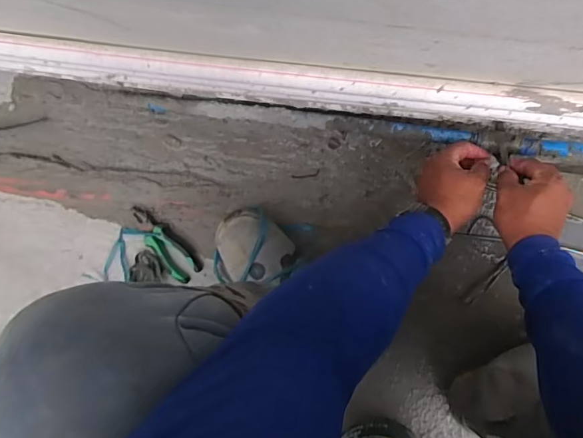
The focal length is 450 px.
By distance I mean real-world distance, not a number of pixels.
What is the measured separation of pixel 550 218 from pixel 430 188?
138 mm

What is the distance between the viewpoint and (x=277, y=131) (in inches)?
29.81

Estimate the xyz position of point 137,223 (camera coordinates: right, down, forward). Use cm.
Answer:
(-26.1, 0.4, 82.6)

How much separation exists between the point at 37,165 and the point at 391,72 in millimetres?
671

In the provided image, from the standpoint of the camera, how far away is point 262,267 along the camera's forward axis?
28.68 inches

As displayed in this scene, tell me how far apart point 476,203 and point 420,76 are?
0.18 meters

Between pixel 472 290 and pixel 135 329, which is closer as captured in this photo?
pixel 135 329

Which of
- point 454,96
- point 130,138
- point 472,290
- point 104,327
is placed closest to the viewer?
point 104,327

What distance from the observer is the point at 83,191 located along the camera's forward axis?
0.83 metres

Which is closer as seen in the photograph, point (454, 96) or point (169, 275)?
point (454, 96)

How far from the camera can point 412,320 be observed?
29.95 inches

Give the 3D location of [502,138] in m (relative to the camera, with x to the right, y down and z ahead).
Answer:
(0.285, -0.108, 0.575)

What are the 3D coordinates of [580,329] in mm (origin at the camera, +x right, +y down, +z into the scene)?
(265, 100, 398)

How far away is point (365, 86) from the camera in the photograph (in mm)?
461

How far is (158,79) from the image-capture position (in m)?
0.56

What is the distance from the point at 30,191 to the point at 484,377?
81.6 cm

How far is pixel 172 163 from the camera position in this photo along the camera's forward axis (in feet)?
2.64

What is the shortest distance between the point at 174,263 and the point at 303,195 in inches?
10.05

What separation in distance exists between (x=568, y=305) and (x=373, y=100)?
0.28 m

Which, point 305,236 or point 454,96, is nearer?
point 454,96

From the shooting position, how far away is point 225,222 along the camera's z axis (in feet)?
2.42

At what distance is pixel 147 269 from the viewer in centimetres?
82.3

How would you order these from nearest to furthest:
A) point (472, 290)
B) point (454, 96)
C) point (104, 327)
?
point (104, 327) → point (454, 96) → point (472, 290)
